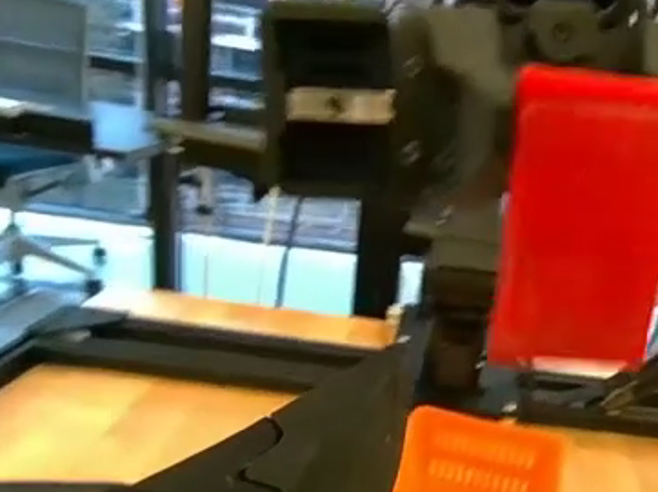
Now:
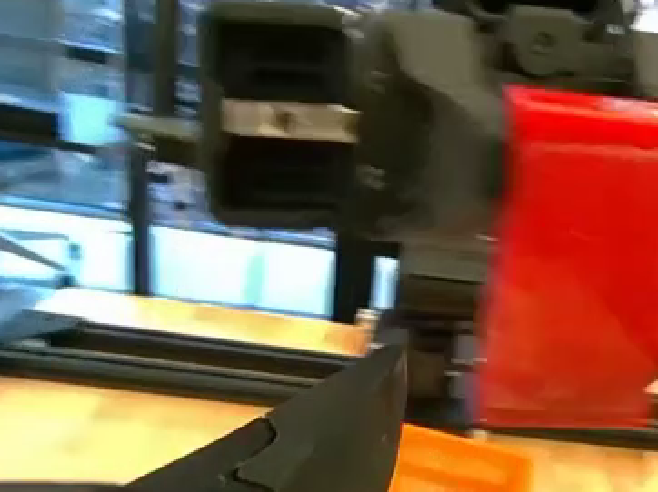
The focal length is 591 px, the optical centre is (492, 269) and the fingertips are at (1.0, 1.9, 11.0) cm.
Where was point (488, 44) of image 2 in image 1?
[512, 34]
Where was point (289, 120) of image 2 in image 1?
[338, 105]
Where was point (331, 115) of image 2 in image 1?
[374, 99]
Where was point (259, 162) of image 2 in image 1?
[314, 142]
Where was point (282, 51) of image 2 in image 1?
[334, 45]
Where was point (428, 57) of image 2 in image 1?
[457, 47]
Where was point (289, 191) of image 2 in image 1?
[341, 166]
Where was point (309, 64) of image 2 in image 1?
[355, 55]
